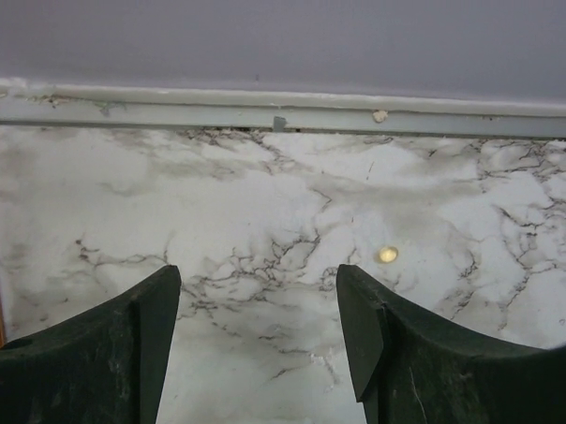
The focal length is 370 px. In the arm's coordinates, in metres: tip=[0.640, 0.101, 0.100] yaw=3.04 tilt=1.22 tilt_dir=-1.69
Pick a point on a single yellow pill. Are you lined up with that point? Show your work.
Single yellow pill: at (387, 254)
Going straight down, the gripper lands at: (255, 299)
Gap right in the picture: about 0.084 m
Gap up in the picture: about 0.029 m
Picture right, in the arm's axes = (cos(yaw), sin(yaw)) = (cos(3.04), sin(3.04)) = (-0.995, 0.101)
Picture up, in the arm's axes = (-sin(yaw), cos(yaw)) = (-0.101, -0.995)
Move = gap right * picture right + gap up * picture up = 0.084 * (-0.995, 0.101) + 0.029 * (-0.101, -0.995) = (-0.087, -0.020) m
Goal = tip + move = (0.640, 0.101) + (-0.087, -0.020) = (0.553, 0.081) m
Distance to move = sqrt((-0.087)^2 + (-0.020)^2) = 0.089 m
Lined up (within 0.02 m)? 0.089 >= 0.02, so no
